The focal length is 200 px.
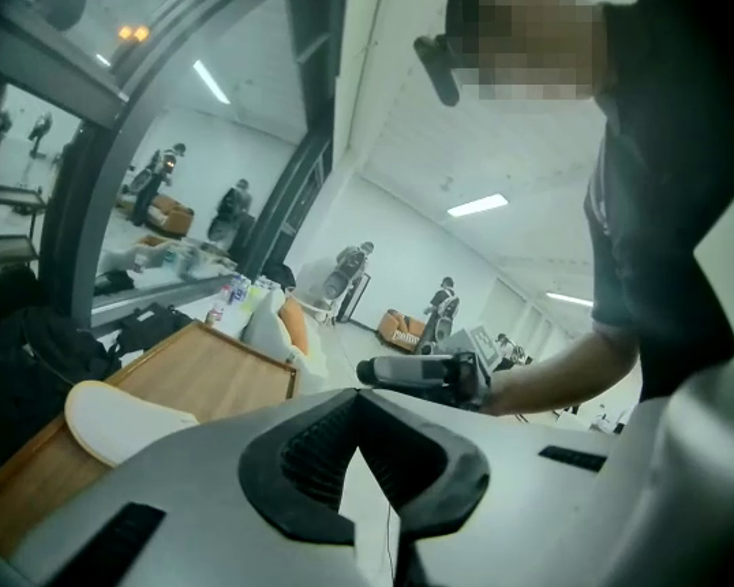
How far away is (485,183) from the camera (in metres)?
2.496

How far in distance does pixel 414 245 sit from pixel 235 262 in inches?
134.30

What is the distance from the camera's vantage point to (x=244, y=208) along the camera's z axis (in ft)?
9.871

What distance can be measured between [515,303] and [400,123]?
528.6 cm

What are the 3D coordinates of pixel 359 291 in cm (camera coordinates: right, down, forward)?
(-14.4, -4.0, 399.4)

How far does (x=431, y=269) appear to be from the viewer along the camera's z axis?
4.422 m

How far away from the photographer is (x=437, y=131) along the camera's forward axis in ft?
6.760

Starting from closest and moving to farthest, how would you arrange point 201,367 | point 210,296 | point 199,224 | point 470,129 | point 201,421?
point 201,421
point 201,367
point 210,296
point 470,129
point 199,224

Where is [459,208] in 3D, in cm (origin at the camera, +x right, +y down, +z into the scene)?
(142.1, -129.9, 290.4)

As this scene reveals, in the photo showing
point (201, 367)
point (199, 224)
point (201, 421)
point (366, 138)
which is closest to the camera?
point (201, 421)

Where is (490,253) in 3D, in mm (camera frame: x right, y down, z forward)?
(2861, -922, 4376)

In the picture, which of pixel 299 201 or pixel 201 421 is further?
pixel 299 201

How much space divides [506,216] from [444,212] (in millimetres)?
1262

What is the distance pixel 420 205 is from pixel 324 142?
271.1cm

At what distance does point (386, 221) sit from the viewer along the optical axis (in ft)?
13.385

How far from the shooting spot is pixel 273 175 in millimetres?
3659

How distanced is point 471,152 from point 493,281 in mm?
3635

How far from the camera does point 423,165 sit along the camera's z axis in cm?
283.5

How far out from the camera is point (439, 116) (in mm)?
1818

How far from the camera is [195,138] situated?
120.06 inches

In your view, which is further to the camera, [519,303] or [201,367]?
[519,303]

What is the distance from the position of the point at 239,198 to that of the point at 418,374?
3.949 m
